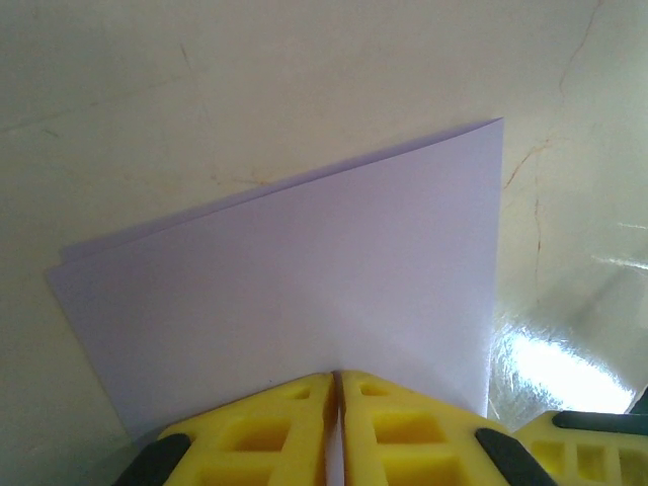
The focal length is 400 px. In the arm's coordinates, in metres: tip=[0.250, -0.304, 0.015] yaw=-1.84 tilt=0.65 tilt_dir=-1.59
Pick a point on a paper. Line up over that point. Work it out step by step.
Paper: pixel (360, 267)
Going straight down, the gripper lands at: (331, 390)
Offset right in the picture ≈ 0.008 m
Offset up in the picture ≈ 0.029 m
Picture right, in the arm's axes = (cos(yaw), sin(yaw)) = (cos(-1.84), sin(-1.84)) = (-0.266, -0.964)
Picture up, in the arm's axes = (-sin(yaw), cos(yaw)) = (0.964, -0.266)
Move = offset right · picture right + offset up · picture up = 0.008 · (-0.266, -0.964) + 0.029 · (0.964, -0.266) = (0.026, -0.015) m
New position = tip + move = (0.250, -0.304) + (0.026, -0.015) = (0.276, -0.319) m
Distance to move = √(0.026² + (-0.015)²) = 0.030 m
Lined up already (within 0.02 m)? 0.030 ≥ 0.02, so no
